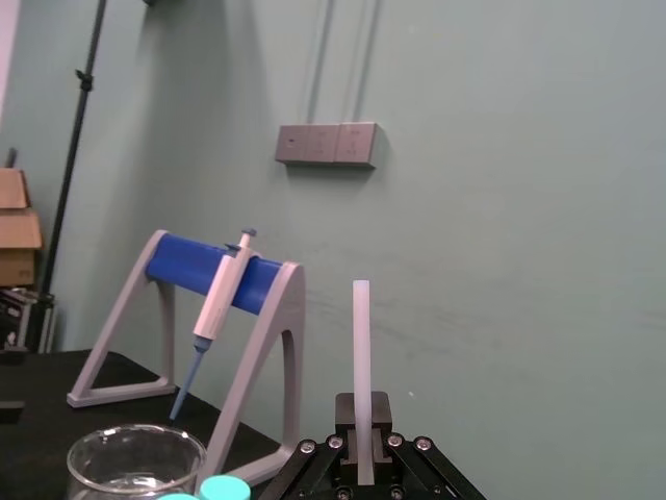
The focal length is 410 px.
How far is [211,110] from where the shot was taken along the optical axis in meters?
1.177

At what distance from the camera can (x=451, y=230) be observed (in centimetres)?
76.2

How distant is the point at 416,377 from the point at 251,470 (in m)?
0.377

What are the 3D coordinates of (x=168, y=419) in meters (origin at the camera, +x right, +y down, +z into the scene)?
(-0.253, 0.244, 0.610)

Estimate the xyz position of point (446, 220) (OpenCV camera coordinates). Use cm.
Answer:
(20.6, -6.8, 76.8)

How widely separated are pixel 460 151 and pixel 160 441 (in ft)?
2.195

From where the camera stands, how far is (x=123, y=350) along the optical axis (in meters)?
1.319

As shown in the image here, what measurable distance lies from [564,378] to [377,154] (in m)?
0.536

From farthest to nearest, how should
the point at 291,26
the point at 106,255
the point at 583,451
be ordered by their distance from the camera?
the point at 106,255, the point at 291,26, the point at 583,451

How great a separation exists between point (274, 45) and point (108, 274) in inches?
37.13

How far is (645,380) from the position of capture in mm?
586

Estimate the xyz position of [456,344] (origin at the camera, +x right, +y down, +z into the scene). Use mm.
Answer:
(215, 158, 737)

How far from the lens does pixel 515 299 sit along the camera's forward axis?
0.690m

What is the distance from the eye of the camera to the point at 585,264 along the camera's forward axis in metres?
0.639

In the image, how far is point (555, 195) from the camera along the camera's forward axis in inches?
26.47

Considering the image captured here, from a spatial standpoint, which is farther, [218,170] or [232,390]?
[218,170]

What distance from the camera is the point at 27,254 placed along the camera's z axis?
158.5cm

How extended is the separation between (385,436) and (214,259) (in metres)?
0.460

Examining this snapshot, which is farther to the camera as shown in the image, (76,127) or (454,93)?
(76,127)

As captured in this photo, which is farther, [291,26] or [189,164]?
[189,164]

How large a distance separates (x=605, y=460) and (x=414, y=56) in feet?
2.578

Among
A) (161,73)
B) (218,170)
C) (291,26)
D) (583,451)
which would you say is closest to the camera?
(583,451)

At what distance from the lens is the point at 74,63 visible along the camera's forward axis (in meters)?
1.723
